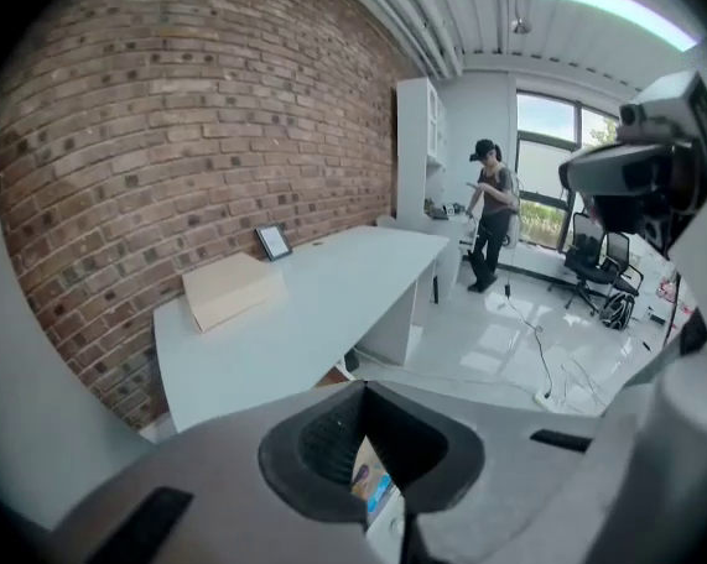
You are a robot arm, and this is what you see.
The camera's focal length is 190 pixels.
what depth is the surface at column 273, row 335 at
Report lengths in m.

0.362 m.

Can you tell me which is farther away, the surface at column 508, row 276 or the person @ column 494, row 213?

The surface at column 508, row 276.

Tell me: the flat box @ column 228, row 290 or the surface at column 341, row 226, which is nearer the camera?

The flat box @ column 228, row 290.

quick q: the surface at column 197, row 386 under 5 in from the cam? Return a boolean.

False

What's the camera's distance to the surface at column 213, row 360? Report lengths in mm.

299 mm.

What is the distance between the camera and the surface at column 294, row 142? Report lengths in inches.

28.9 in.

